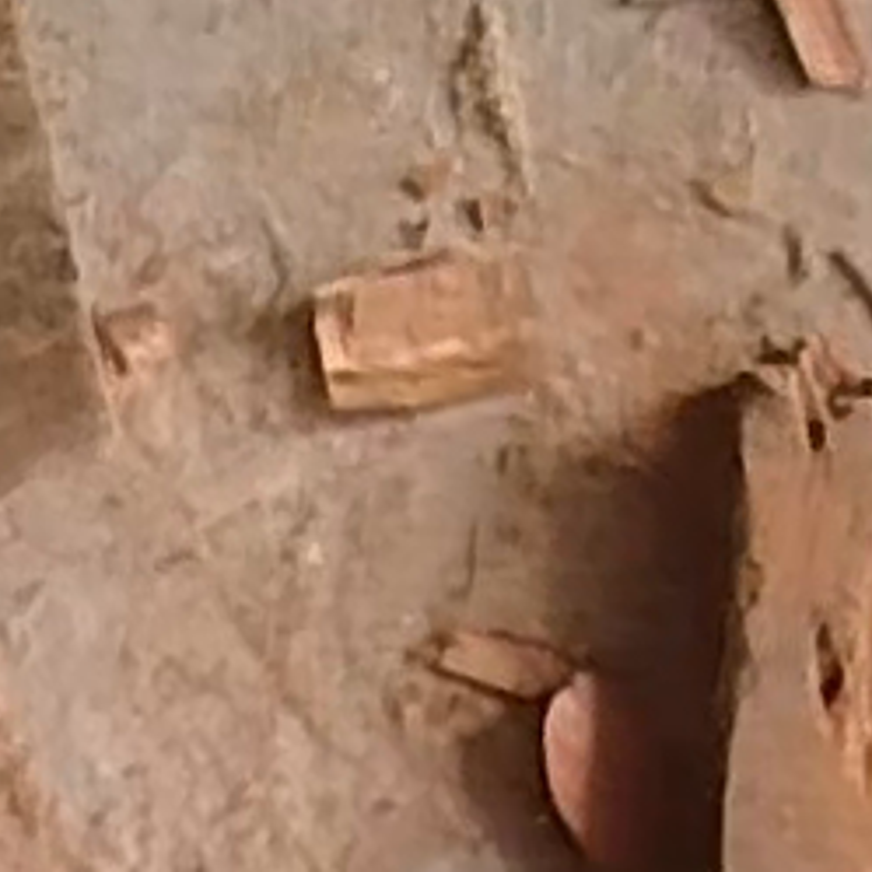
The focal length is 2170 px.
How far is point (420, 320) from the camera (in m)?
0.541
